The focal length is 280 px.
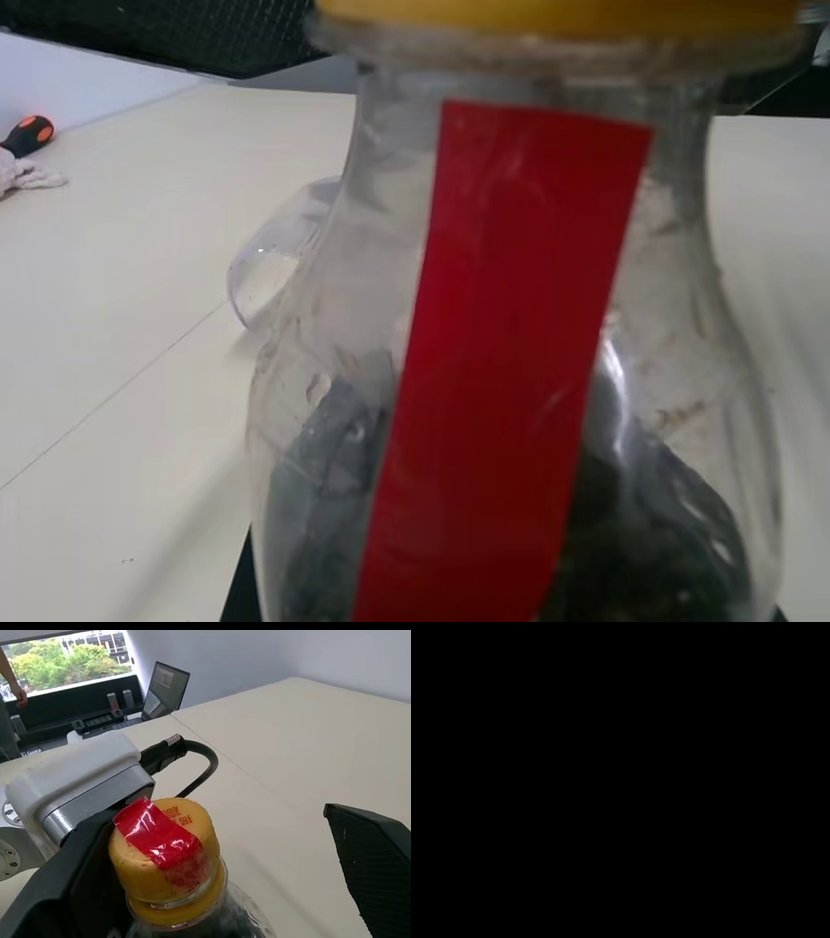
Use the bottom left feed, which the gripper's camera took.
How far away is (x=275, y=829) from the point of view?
12.65 inches

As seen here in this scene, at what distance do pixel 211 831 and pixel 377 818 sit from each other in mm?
47

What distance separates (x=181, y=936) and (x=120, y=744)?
0.246 ft

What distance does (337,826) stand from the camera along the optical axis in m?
0.095

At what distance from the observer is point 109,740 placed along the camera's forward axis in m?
0.115

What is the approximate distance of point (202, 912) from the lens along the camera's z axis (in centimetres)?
7.2

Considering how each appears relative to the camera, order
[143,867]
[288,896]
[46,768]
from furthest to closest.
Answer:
1. [288,896]
2. [46,768]
3. [143,867]

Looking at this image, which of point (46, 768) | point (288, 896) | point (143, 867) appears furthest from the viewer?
point (288, 896)

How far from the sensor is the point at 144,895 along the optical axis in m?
0.068

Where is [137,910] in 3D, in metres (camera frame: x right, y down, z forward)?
(-0.018, 0.033, 0.073)

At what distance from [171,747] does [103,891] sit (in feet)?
0.267

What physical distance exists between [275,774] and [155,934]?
1.196 ft

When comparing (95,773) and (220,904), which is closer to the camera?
(220,904)

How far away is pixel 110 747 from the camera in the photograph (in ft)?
0.369

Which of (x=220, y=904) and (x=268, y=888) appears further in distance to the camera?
(x=268, y=888)

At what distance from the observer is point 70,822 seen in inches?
3.71

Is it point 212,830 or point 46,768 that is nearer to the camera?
point 212,830

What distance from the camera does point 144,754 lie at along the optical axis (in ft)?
0.416

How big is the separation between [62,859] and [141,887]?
2.0 cm

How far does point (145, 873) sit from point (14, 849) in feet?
0.524

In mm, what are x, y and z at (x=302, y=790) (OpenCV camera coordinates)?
(129, 9, 375)

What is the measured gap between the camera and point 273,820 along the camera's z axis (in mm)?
336

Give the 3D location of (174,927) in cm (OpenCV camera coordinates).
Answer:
(-0.8, 3.7, 7.2)
